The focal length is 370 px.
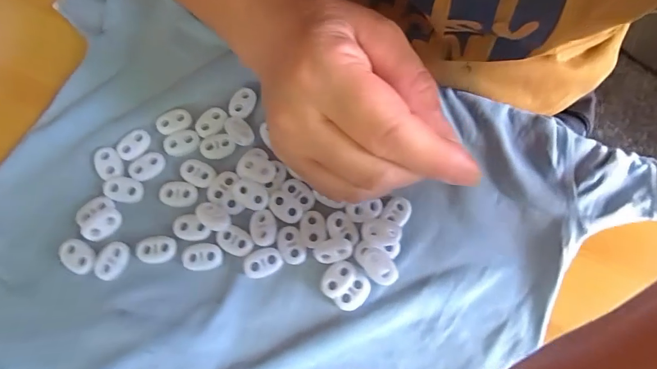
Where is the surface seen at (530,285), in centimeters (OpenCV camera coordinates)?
(11.6, 5.9, 22.1)

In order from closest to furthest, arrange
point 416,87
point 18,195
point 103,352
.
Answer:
point 416,87
point 103,352
point 18,195

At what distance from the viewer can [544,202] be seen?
234 mm

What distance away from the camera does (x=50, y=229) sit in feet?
0.703

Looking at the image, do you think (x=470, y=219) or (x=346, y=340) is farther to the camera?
(x=470, y=219)

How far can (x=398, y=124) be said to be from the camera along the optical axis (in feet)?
0.445

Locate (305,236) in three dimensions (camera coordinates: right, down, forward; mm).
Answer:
(-14, 31, 217)

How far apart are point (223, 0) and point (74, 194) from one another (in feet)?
0.488

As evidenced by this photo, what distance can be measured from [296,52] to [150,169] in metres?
0.133

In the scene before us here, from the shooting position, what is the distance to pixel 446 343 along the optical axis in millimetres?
210

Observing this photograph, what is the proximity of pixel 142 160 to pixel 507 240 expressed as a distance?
22.8 centimetres

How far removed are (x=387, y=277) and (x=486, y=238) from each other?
0.068 meters

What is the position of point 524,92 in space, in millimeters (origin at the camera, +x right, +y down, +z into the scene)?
(136, -64, 266)

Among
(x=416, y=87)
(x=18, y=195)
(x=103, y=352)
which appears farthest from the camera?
(x=18, y=195)

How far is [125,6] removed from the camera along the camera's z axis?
0.253 metres

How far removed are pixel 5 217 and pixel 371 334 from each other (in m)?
0.228

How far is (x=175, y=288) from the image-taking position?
207 mm

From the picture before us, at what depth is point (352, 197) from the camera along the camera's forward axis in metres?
0.169

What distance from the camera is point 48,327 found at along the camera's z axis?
199 mm

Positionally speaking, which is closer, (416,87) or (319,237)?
(416,87)

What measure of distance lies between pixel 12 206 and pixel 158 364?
133 mm

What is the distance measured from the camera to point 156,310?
203 millimetres
